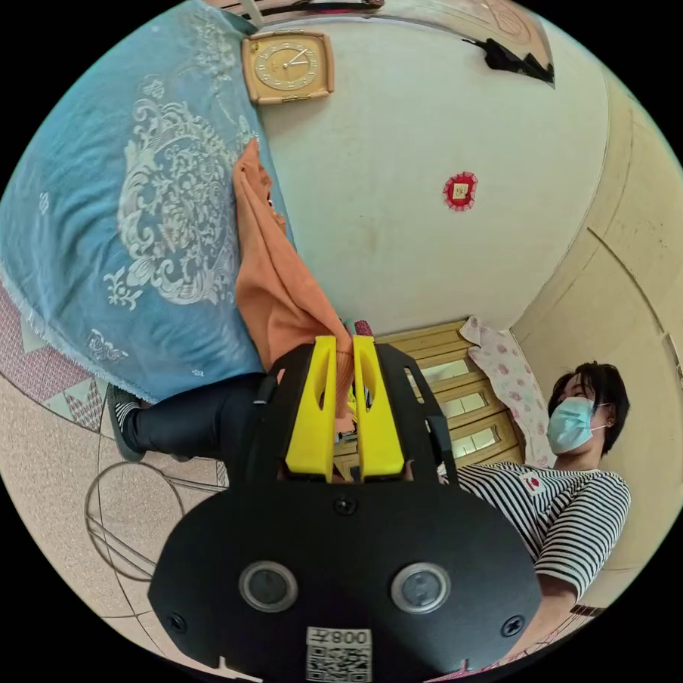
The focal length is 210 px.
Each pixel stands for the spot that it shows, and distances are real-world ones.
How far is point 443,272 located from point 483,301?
32.70 inches

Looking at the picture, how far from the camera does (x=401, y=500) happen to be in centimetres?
4.7

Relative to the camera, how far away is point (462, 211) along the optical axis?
1.136 metres

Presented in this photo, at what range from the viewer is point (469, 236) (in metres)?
1.308

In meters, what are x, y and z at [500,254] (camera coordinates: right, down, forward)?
(1.391, -0.772, 1.455)

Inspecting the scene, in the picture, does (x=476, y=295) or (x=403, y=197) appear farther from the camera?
(x=476, y=295)

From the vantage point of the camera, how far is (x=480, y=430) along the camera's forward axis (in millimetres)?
1638

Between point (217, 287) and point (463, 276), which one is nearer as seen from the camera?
point (217, 287)

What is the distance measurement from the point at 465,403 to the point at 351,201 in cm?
196.0

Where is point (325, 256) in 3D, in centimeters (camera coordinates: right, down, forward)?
(-11.0, -57.3, 136.1)

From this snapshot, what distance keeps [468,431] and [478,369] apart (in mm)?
645

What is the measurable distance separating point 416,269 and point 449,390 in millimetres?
1194

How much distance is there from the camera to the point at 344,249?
4.391 feet

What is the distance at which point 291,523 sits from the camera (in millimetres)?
42

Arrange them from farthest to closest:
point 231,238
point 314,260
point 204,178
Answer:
point 314,260 > point 231,238 > point 204,178

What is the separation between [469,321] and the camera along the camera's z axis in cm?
215.7

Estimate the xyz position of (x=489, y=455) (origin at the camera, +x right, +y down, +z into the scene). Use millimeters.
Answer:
(1356, 1039, 1487)

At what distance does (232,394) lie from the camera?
379mm

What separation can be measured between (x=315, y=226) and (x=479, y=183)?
109.9cm

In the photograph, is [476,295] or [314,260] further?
[476,295]

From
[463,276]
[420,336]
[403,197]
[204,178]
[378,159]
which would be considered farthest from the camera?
[420,336]

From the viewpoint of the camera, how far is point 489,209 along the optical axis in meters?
1.109

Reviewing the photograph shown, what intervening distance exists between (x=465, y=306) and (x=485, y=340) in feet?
1.441
